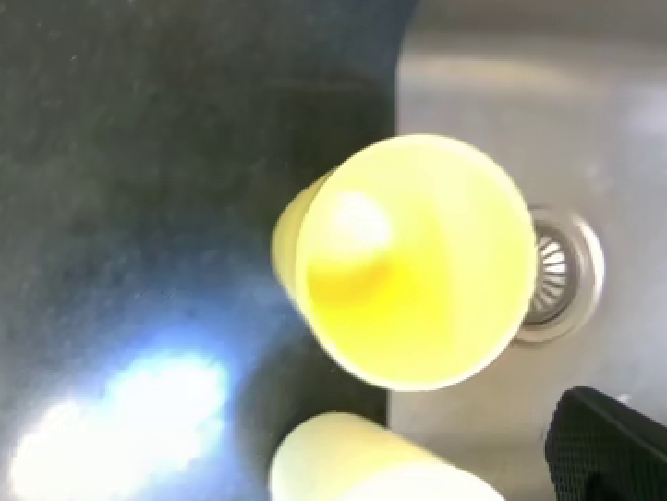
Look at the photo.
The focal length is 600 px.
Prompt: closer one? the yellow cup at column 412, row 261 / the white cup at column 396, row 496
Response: white cup

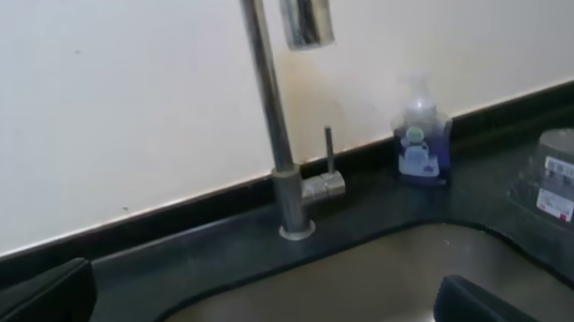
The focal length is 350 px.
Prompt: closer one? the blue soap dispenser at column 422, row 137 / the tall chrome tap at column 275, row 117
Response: tall chrome tap

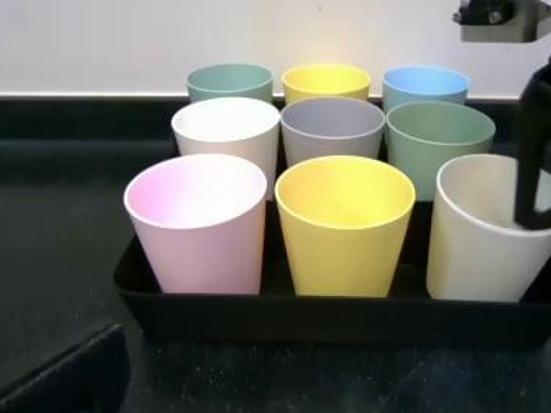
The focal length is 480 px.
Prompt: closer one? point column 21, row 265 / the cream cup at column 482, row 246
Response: cream cup at column 482, row 246

